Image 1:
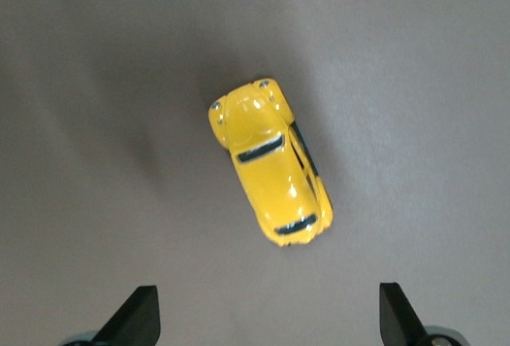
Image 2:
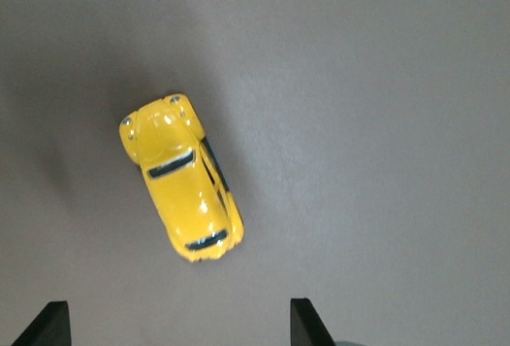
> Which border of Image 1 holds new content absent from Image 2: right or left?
Left.
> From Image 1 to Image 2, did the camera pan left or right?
Right.
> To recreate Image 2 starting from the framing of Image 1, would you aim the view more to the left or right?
Right.
